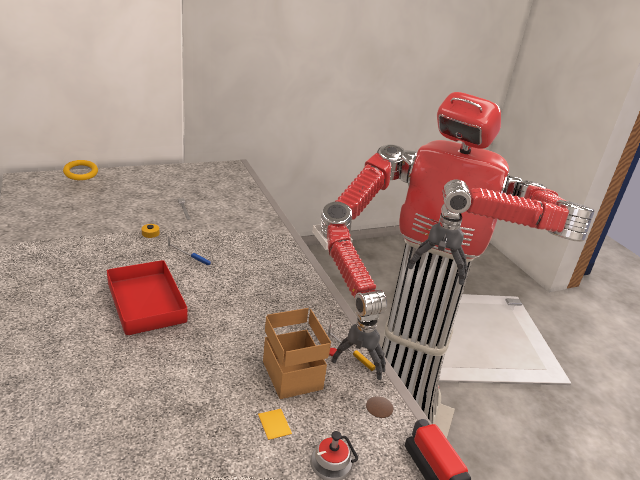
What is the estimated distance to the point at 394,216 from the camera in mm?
4321

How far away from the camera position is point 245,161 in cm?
302.1

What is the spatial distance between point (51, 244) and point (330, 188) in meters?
2.135

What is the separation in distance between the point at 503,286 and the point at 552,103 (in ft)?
4.154

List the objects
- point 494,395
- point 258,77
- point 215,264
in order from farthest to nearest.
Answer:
point 258,77 > point 494,395 > point 215,264

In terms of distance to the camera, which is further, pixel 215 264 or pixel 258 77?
pixel 258 77

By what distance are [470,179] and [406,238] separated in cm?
31.5

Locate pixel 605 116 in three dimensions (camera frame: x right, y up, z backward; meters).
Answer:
(1.700, 0.735, -3.387)

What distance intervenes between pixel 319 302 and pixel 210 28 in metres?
1.836

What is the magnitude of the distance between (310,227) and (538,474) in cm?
214.6

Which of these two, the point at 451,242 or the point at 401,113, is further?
the point at 401,113

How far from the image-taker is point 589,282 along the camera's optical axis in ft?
13.548

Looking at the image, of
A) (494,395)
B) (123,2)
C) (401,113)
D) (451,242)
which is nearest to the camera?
(451,242)

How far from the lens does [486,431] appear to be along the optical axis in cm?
281.5

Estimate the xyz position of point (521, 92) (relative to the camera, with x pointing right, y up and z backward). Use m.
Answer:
(1.414, 1.035, -3.990)

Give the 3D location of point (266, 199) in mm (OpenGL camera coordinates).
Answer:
(-252, 191, -2679)

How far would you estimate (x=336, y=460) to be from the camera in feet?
4.631

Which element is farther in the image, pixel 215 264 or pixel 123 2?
pixel 123 2

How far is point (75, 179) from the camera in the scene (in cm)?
249.8

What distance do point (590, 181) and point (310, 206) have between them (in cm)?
180.6

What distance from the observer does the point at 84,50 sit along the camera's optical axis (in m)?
2.498

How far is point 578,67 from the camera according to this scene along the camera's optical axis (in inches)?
138.84

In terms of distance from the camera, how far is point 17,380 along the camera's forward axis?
158.0 centimetres
